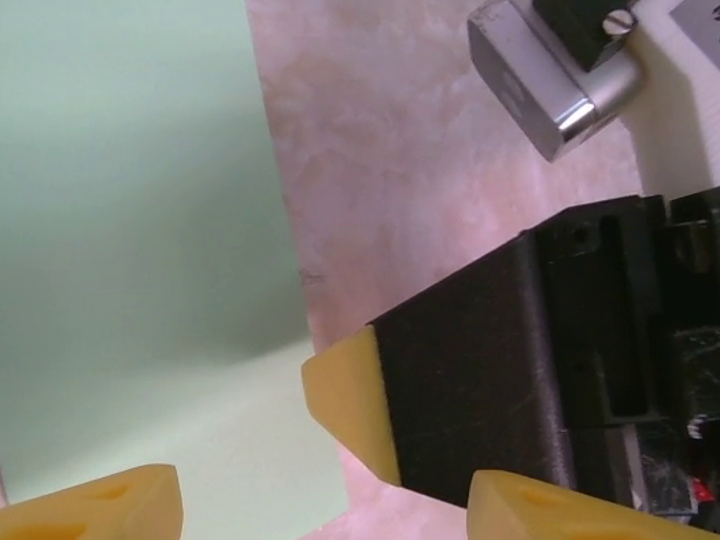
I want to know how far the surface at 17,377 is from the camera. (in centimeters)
Roughly 12.8 cm from the viewpoint.
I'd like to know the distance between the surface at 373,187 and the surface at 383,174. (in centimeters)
Around 0.9 cm.
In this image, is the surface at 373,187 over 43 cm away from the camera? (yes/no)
no
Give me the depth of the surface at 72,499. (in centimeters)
Around 7.2 cm.
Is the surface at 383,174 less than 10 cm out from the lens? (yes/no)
no
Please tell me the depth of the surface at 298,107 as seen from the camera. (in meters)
0.208 m.
